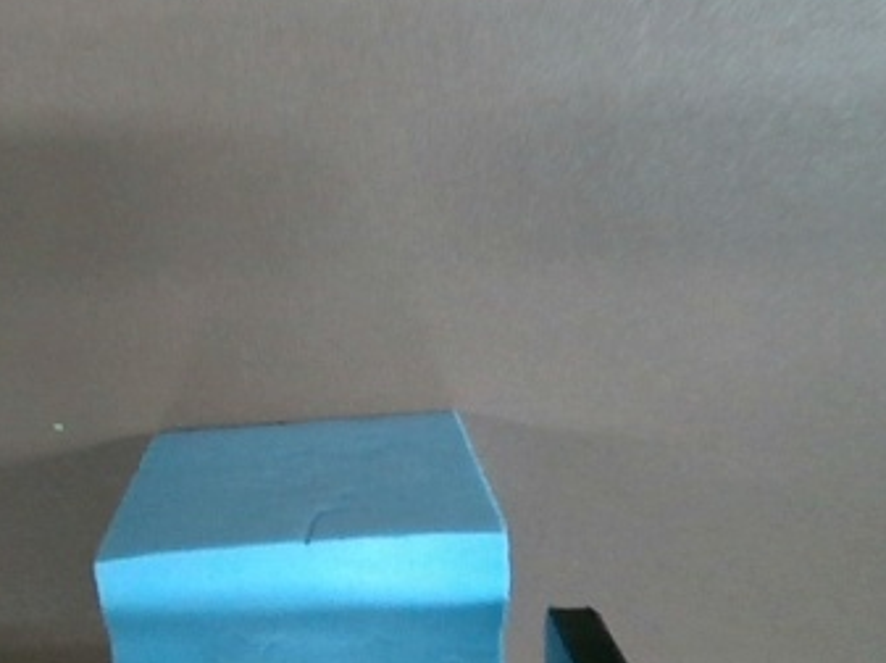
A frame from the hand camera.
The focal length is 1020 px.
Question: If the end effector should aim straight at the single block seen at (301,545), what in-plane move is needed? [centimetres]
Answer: 0.9 centimetres right, then 2.3 centimetres up

